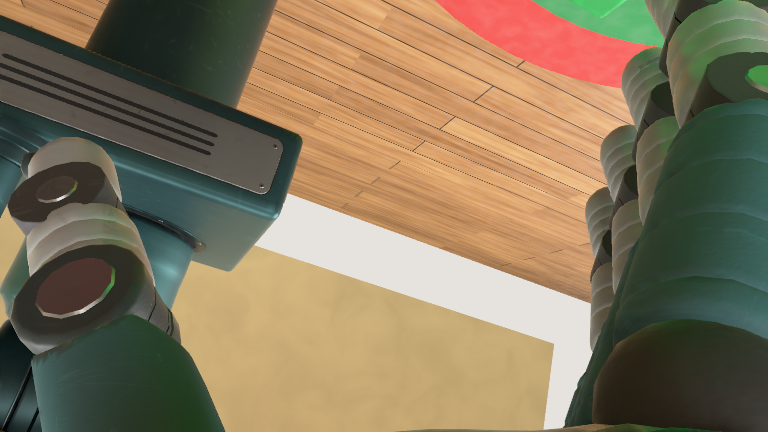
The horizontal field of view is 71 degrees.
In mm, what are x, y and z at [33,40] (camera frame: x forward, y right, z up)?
(388, -254, 127)

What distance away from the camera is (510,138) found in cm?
177.2

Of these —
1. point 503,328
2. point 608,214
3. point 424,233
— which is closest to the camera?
point 608,214

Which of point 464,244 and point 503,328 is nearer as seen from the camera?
point 464,244

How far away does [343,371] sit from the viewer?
13.436ft

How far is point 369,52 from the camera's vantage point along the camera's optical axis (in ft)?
4.992

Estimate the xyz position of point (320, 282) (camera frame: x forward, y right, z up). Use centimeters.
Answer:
(419.0, -49.8, -52.2)

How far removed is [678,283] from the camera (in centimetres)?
5.2

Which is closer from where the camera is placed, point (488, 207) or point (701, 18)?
point (701, 18)

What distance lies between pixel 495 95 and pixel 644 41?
440 mm

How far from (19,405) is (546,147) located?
161.7 centimetres

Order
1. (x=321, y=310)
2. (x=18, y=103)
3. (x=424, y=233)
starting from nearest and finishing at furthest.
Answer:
(x=18, y=103) < (x=424, y=233) < (x=321, y=310)

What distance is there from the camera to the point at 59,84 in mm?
386

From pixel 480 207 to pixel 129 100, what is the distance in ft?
6.764

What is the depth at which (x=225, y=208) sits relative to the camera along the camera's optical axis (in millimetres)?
429

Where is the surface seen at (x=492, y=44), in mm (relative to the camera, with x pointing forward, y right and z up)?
(1370, 278, 440)

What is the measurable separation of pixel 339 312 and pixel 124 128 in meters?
3.887

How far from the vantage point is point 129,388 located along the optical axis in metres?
0.081

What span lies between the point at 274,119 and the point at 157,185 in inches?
66.40

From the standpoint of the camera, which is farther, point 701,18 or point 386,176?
point 386,176

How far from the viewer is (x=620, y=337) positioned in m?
0.056

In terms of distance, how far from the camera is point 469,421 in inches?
172.85

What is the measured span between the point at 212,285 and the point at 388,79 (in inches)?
108.07
